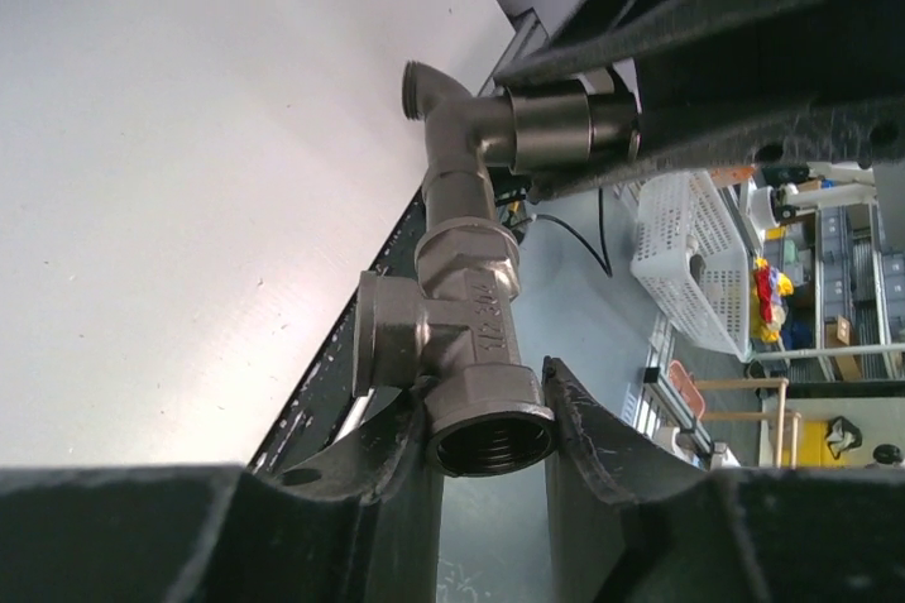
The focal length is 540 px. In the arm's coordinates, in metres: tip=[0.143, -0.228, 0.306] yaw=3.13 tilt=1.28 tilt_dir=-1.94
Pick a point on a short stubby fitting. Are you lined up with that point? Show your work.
Short stubby fitting: pixel (468, 339)
Where the gripper would land if lowered straight down: (138, 403)
Offset right in the picture ≈ -0.036 m, after correcting for the viewing angle (in raw pixels, the point is right of the landing spot)
Offset up in the picture ≈ 0.001 m
Picture right, in the arm's axes = (cos(yaw), sin(yaw)) = (cos(3.13), sin(3.13)) = (-1.000, 0.012)
Picture up, in the arm's axes = (-sin(yaw), cos(yaw)) = (-0.012, -1.000)
Move = offset right * picture right + offset up * picture up = -0.036 * (-1.000, 0.012) + 0.001 * (-0.012, -1.000) = (0.036, -0.001) m
New position = tip + move = (0.143, -0.228) + (0.036, -0.001) = (0.179, -0.229) m
Distance to move = sqrt(0.036^2 + (-0.001)^2) = 0.036 m
Lined up (within 0.02 m)? 0.036 >= 0.02, so no
